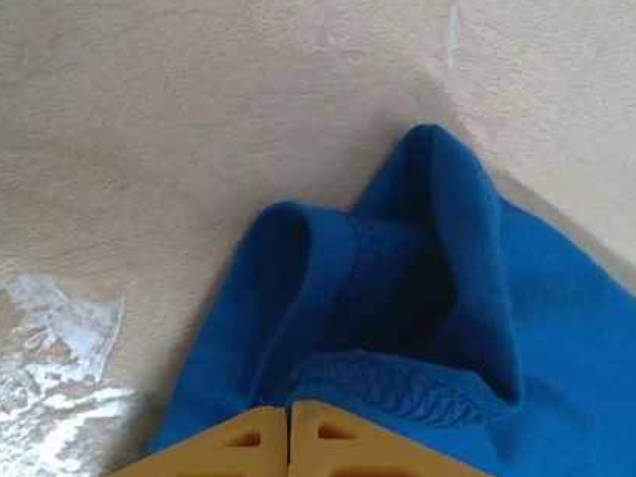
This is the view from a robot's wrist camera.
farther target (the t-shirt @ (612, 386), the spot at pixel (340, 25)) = The t-shirt @ (612, 386)
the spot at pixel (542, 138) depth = 0.159 meters
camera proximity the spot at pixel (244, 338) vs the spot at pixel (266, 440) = The spot at pixel (266, 440)
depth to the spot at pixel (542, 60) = 0.151 meters
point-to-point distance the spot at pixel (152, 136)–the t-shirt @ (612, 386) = 0.157 meters
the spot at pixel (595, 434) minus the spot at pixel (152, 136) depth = 0.080 meters
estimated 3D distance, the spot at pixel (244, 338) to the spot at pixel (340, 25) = 0.066 meters
